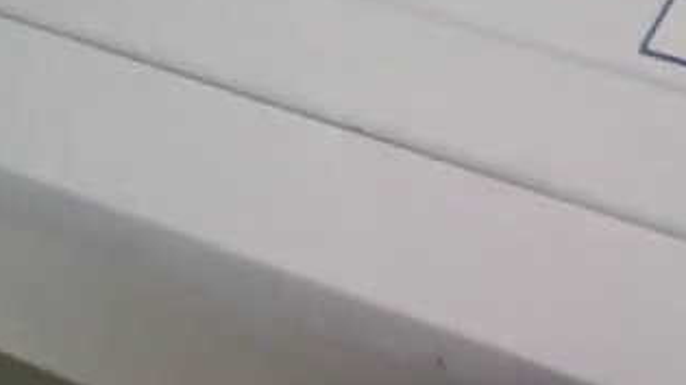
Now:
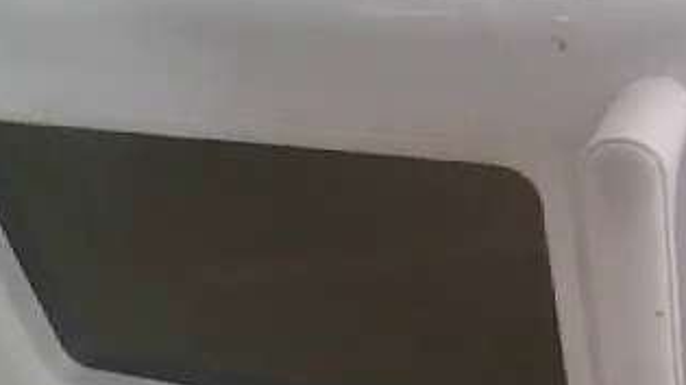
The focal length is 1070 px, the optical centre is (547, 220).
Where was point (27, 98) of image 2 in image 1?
out of view
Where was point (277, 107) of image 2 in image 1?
[59, 371]
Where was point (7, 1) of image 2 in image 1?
out of view
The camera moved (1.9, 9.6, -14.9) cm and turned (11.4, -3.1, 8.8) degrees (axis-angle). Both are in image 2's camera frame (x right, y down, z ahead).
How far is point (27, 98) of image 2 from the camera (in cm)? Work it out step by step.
Match in image 1: out of view, so can't triangulate
Depth by eye ~ 34.0 cm
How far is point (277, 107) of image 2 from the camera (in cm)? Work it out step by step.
Match in image 1: (59, 371)
Lens distortion: small
With the camera's turn undone = (59, 371) rotated by (-11.4, 3.1, -8.8) degrees = (148, 663)
Parallax in y = 663 - 107 = 556 px
Pixels from centre = 663 - 220 = 443 px
Depth = (focal length * move down - pixels from centre * move ahead) / parallax = (1070 * 9.6 - 443 * (-14.9)) / 556 = (10272 - (-6600.7)) / 556 = 16872.7 / 556 = 30.3 cm
